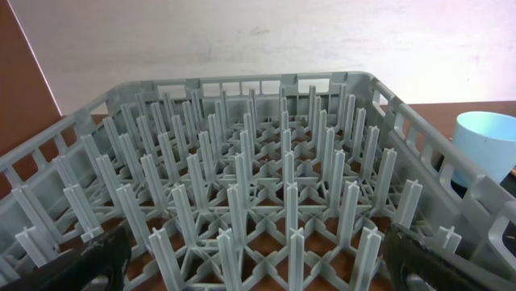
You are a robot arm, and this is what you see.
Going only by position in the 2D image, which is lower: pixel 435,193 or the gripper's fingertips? the gripper's fingertips
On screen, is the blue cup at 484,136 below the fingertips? no
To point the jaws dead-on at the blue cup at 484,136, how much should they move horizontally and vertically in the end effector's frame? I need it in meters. 0.263m to the right; 0.050m down
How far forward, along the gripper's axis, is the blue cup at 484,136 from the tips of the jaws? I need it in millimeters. 205mm
